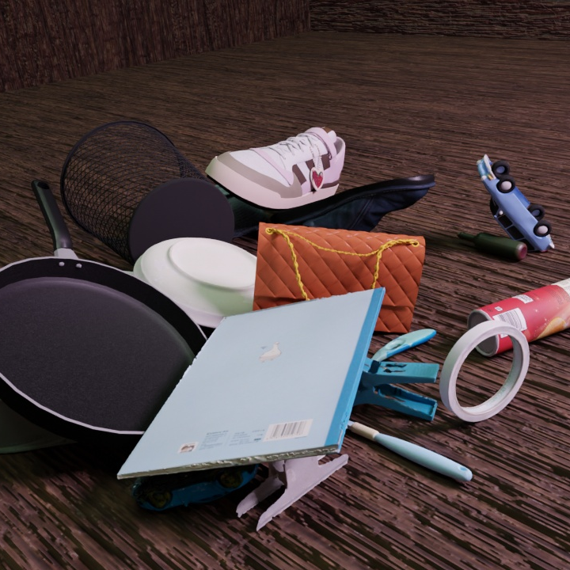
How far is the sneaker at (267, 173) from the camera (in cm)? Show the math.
Opposite edges: (210, 178), (344, 140)
Actual size parallel to the image plane ~ 20.7 cm
Apparent size = sqrt((344 - 210)**2 + (178 - 140)**2) = 139 px
Focal length ~ 730 px
Depth = focal length * actual size / apparent size = 730 * 20.7 / 139 = 108.7 cm
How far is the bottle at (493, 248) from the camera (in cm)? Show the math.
Opposite edges: (459, 232), (526, 254)
Actual size parallel to the image plane ~ 9.5 cm
Apparent size = sqrt((526 - 459)**2 + (254 - 232)**2) = 71 px
Depth = focal length * actual size / apparent size = 730 * 9.5 / 71 = 97.7 cm
